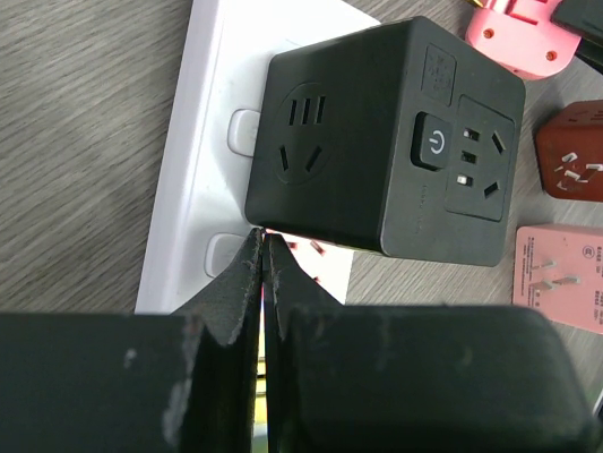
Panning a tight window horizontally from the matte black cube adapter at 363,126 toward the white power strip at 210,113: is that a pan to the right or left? left
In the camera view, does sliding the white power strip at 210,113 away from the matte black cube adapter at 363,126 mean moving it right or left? left
